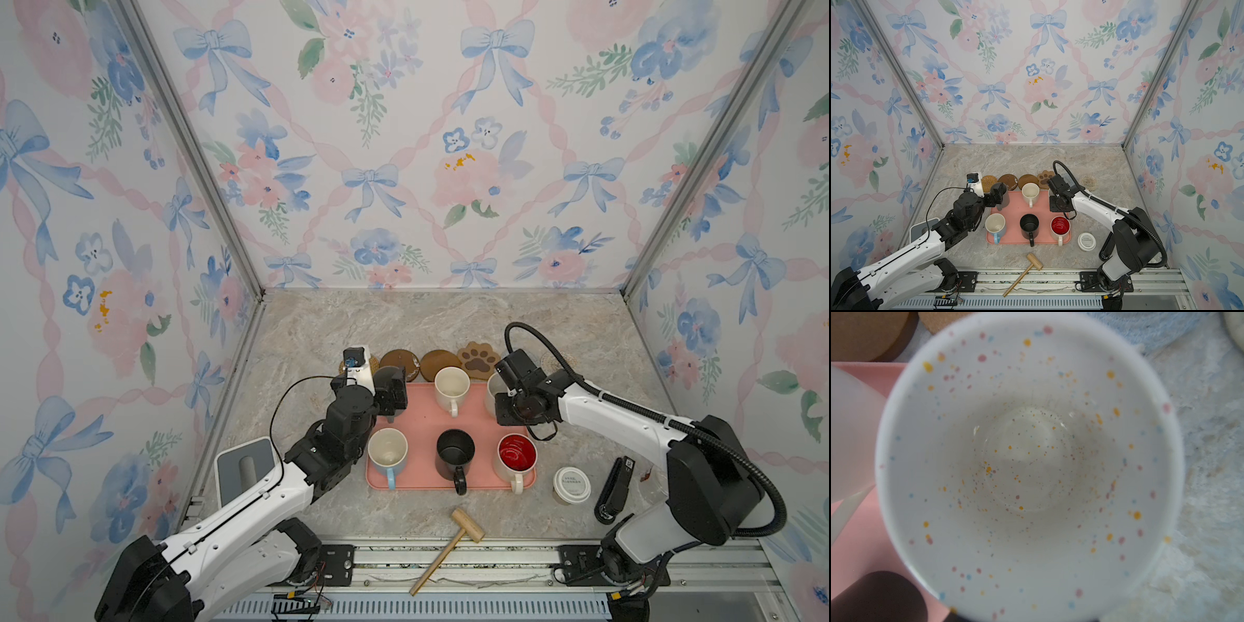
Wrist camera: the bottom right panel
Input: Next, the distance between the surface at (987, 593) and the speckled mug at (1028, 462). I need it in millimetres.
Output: I'd say 88 mm.
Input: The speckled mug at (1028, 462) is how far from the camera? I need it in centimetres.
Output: 13.6 cm.
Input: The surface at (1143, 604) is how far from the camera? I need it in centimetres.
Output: Close to 16.4 cm.
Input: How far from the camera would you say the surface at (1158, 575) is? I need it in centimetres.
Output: 16.1 cm or so.
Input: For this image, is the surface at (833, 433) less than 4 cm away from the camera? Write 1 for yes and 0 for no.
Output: 0
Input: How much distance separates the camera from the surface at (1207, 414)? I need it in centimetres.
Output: 14.7 cm or so.
